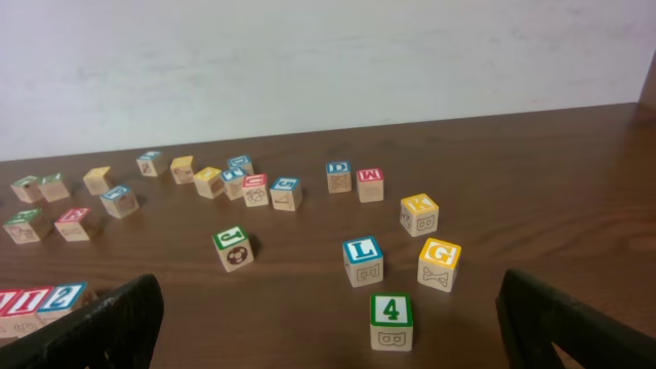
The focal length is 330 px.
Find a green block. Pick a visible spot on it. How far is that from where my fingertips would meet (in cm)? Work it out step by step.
Where the fingertips would meet: pixel (324, 305), depth ≈ 9.5 cm
Green block: pixel (391, 314), depth ≈ 24.4 cm
Ahead = object depth - fingertip depth = 24.4 - 9.5 = 14.9 cm
Right of the fingertips ≈ 4.9 cm
Down from the fingertips ≈ 6.2 cm
Straight-line distance = √(ahead² + right² + down²) = √(14.9² + 4.9² + 6.2²) = 16.9 cm
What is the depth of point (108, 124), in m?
0.61
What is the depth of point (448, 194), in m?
0.41
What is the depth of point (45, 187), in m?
0.48
